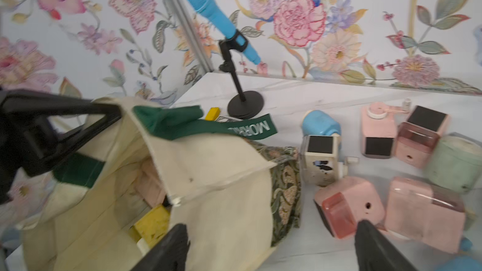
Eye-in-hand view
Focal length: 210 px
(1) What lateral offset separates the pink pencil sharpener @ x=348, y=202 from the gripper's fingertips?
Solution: Right 106 millimeters.
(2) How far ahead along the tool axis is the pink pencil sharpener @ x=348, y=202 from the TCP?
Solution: Around 142 millimeters.
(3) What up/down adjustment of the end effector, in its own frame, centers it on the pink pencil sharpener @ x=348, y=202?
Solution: Down 129 millimeters.
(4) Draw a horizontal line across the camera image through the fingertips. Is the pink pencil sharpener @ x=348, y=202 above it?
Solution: Yes.
